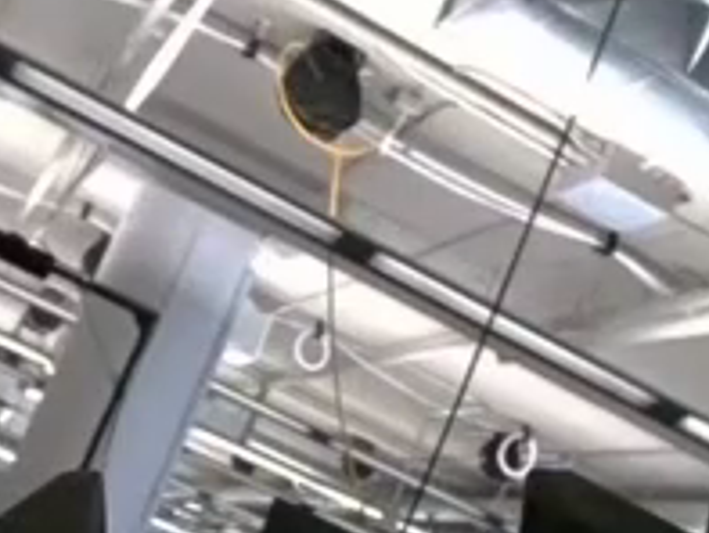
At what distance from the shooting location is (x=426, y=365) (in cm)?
459.0

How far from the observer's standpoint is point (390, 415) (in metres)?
4.674

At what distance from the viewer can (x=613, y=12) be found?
2.331 m

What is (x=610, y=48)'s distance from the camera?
7.579 feet

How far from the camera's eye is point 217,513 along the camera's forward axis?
14.305 feet
